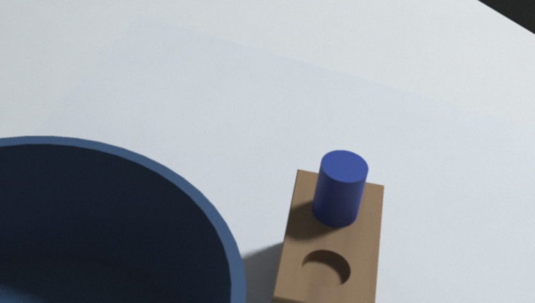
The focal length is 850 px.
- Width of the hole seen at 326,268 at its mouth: 0.016 m
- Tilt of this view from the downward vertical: 49°
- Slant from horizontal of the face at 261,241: 0°
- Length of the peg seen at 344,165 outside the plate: 0.022 m
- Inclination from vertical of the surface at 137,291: 90°
